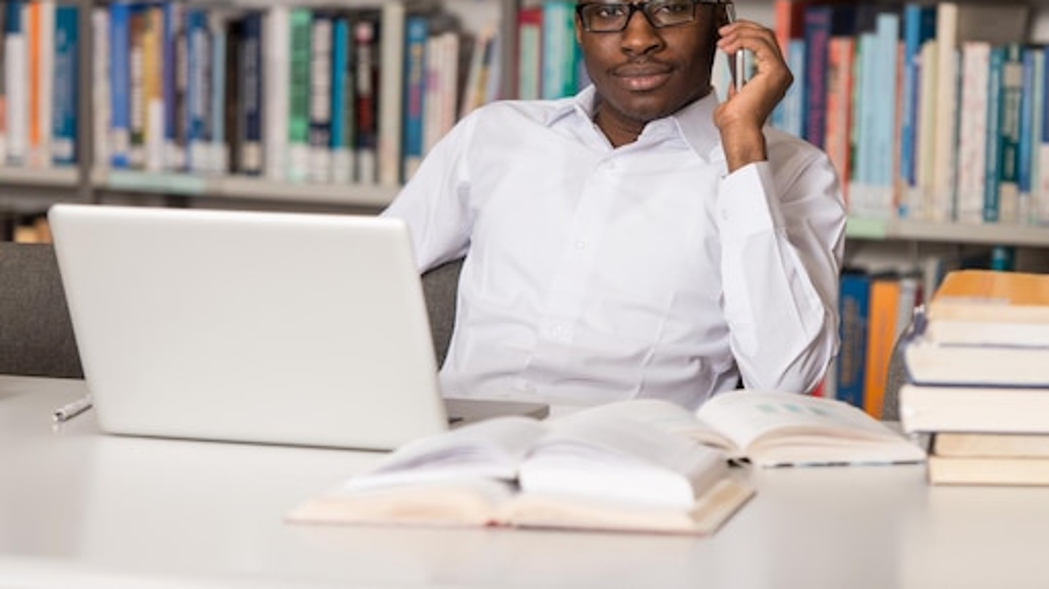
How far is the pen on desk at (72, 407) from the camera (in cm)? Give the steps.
Edge pixels: (52, 419), (92, 400)
Real span ≈ 4.1 cm
Apparent span = √((92 − 52)² + (419 − 400)²) = 44 px
Focal length ≈ 3190 px
Distance = focal length × real span / apparent span = 3190 × 4.1 / 44 = 297.2 cm
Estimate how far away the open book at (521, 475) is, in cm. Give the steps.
Edge pixels: (302, 504), (731, 516)
Real span ≈ 35.2 cm
Apparent span = √((731 − 302)² + (516 − 504)²) = 429 px
Distance = focal length × real span / apparent span = 3190 × 35.2 / 429 = 261.7 cm
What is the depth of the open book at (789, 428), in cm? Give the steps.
Edge pixels: (630, 416), (917, 443)
Real span ≈ 25.2 cm
Apparent span = √((917 − 630)² + (443 − 416)²) = 288 px
Distance = focal length × real span / apparent span = 3190 × 25.2 / 288 = 279.1 cm
